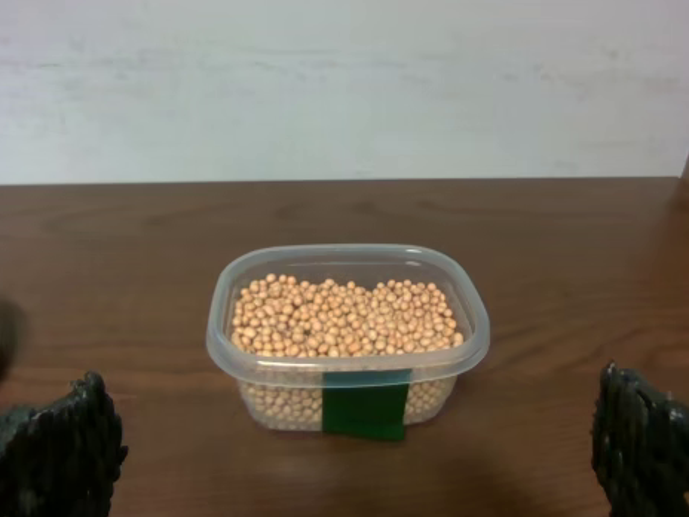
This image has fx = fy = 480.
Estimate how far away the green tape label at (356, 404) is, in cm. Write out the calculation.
Actual size ≈ 4.5 cm
Edge pixels: (322, 404), (404, 404)
Apparent size = 404 − 322 = 82 px
Depth = focal length × actual size / apparent size = 480 × 4.5 / 82 = 26.3 cm
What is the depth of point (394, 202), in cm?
57.5
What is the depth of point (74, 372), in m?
0.333
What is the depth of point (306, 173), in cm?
60.2
